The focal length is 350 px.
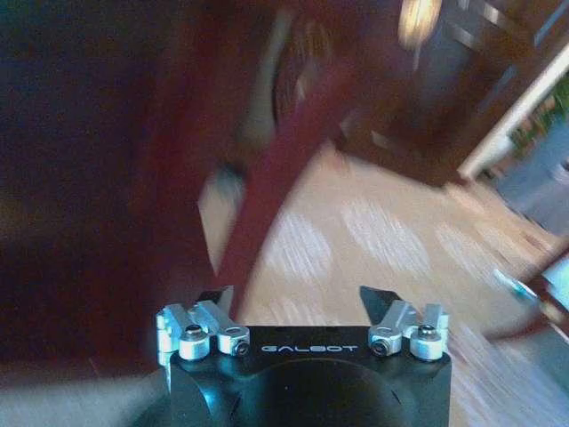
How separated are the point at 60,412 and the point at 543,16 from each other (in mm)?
2186

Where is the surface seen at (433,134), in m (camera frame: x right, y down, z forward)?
(0.843, -0.447, 1.914)

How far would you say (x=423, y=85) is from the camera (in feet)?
5.67

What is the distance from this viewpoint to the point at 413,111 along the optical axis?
1828 millimetres

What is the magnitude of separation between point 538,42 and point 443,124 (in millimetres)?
525

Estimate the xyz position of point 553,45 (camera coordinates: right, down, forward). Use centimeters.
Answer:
(127.4, -79.4, 161.6)

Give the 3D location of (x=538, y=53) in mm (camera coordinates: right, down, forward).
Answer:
(1227, -772, 1645)

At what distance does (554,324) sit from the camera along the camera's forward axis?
108.1 cm

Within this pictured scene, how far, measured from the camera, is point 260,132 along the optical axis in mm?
1219

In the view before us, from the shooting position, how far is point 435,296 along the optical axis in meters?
1.28

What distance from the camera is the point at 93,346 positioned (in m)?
0.58

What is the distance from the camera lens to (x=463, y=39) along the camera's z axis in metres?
1.59

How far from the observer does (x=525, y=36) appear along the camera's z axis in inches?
62.80

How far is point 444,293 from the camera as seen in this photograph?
1274 millimetres

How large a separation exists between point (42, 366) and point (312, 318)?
1.981 feet

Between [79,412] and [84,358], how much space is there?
0.254 feet
